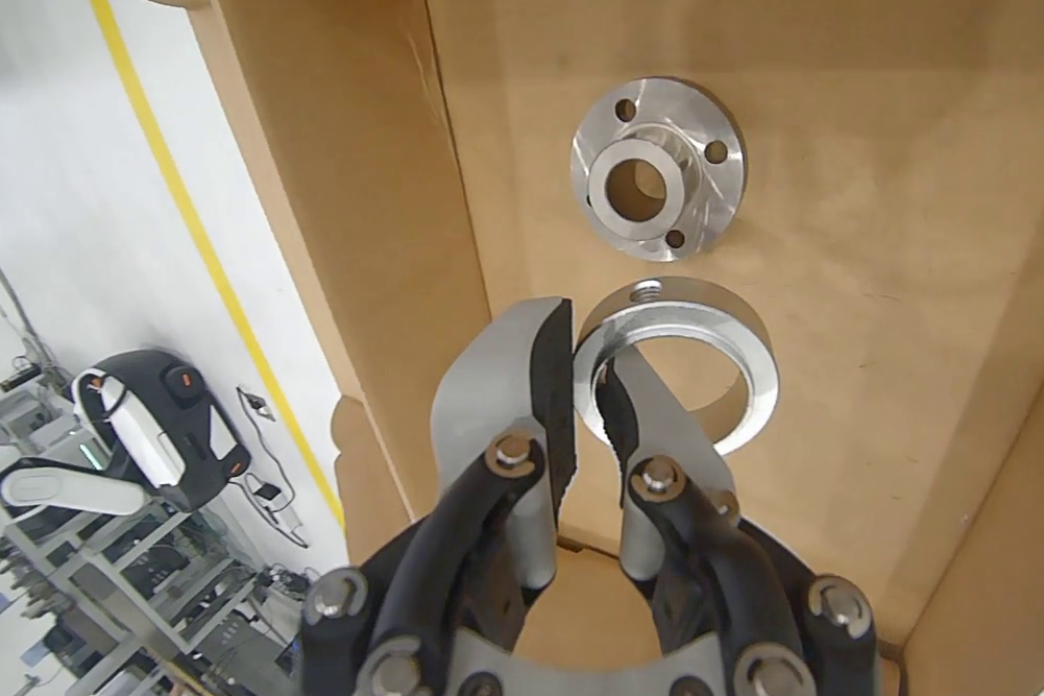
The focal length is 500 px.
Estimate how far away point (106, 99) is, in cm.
135.3
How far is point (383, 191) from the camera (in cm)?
16.8
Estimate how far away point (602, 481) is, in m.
0.255
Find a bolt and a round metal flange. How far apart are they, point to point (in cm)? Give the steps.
Bolt: pixel (395, 680), depth ≈ 5.8 cm
Round metal flange: pixel (659, 157), depth ≈ 13.5 cm
Offset in the image plane ≈ 10.1 cm
Depth offset = 13.5 − 5.8 = 7.7 cm
Total distance = √(offset in the image plane² + depth offset²) = √(10.1² + 7.7²) = 12.7 cm
